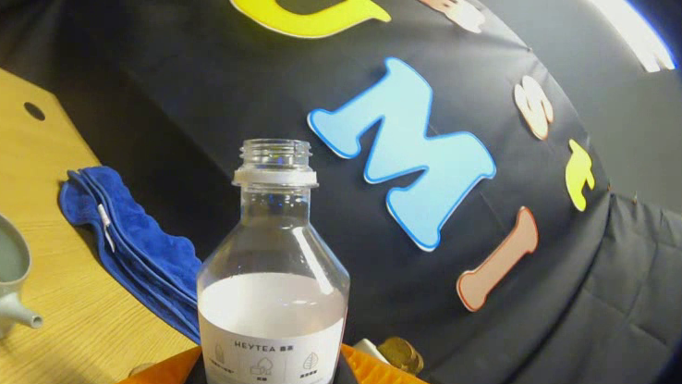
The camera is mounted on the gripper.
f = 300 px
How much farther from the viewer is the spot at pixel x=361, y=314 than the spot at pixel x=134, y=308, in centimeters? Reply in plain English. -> In this image, the spot at pixel x=361, y=314 is behind the spot at pixel x=134, y=308 by roughly 26.6 cm.
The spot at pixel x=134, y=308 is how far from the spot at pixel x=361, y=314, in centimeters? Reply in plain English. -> The actual distance between the spot at pixel x=361, y=314 and the spot at pixel x=134, y=308 is close to 39.6 cm.
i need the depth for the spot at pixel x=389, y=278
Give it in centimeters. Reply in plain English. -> Looking through the camera, the spot at pixel x=389, y=278 is about 52.8 cm away.
